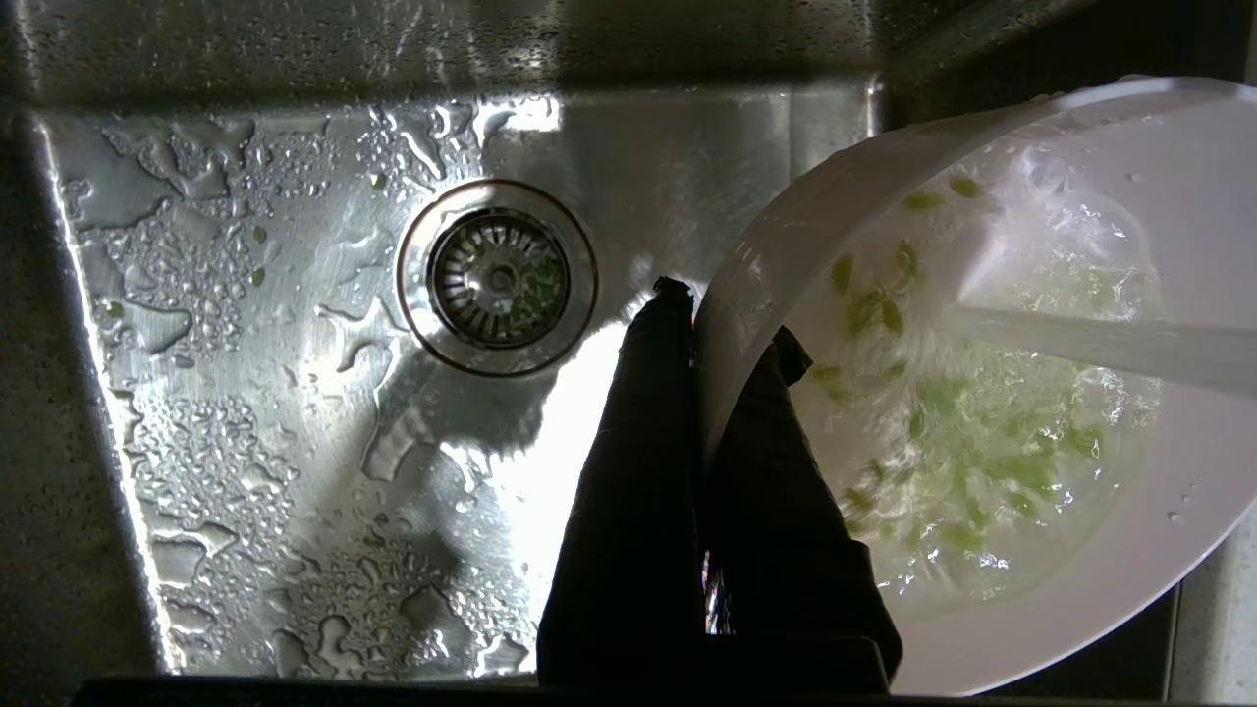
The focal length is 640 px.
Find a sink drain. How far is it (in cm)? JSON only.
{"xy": [495, 273], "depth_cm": 39.8}
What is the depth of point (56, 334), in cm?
37.0
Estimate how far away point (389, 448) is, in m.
0.418
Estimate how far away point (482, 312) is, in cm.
40.3
